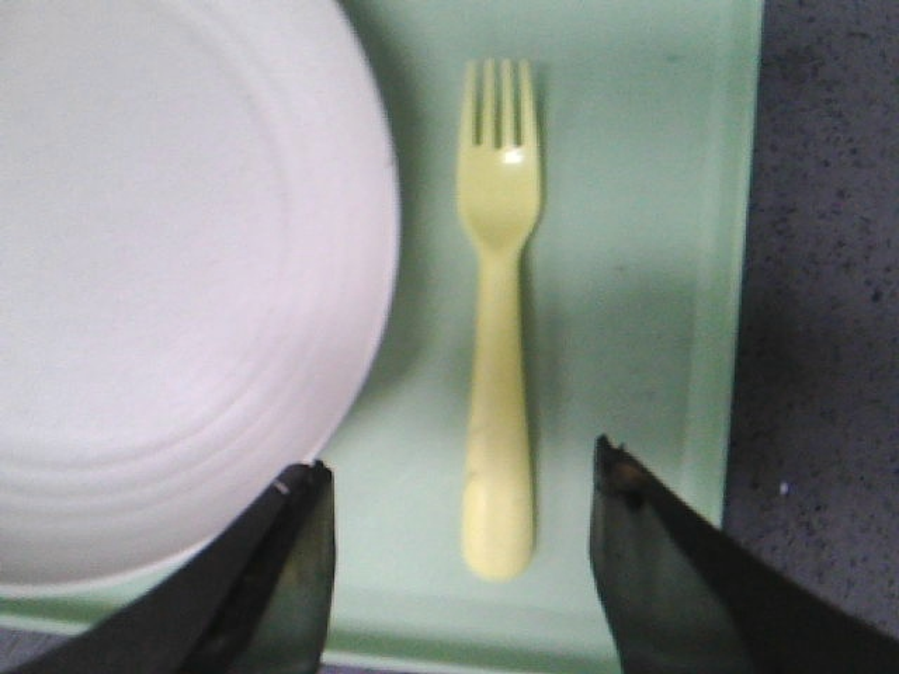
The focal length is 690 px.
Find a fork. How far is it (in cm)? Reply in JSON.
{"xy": [499, 323], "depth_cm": 20.9}
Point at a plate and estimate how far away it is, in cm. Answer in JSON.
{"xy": [170, 281], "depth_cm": 21.7}
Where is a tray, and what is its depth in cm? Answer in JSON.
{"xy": [632, 211], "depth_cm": 21.1}
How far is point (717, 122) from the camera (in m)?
0.21
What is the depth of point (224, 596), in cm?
7.5
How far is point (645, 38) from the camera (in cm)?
20.8
